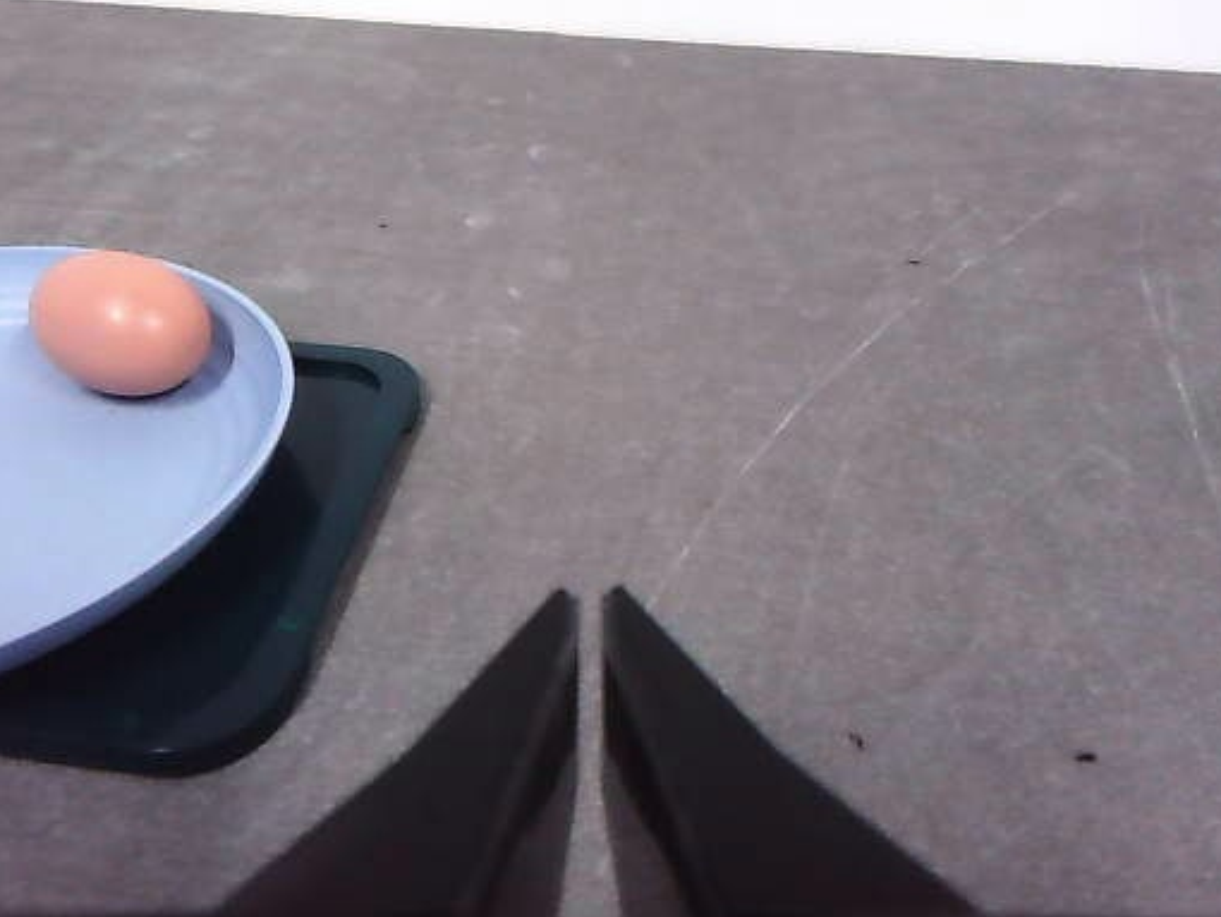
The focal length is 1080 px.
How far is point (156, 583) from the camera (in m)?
0.255
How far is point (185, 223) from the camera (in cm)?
45.5
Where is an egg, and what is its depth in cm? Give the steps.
Pixel: (116, 317)
Opposite edges: (119, 252), (119, 393)
Size in the image = 393 − 252 = 141 px
Actual size ≈ 4.4 cm
Distance = focal length × actual size ÷ size in the image = 1080 × 4.4 ÷ 141 = 33.7 cm
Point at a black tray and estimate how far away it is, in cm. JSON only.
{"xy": [185, 681], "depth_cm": 25.6}
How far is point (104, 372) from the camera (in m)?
0.319
